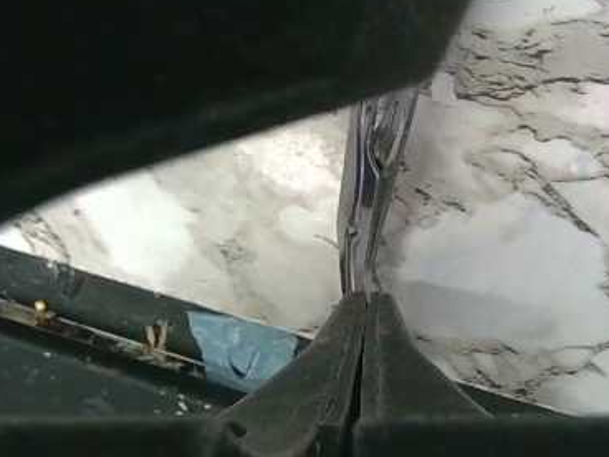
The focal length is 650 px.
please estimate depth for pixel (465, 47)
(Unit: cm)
14.1
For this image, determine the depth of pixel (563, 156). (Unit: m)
0.139
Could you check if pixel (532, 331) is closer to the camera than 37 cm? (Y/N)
Y
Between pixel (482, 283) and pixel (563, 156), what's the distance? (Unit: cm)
3.7
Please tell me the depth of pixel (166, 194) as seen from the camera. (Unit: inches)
7.2
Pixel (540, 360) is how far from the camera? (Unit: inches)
6.1
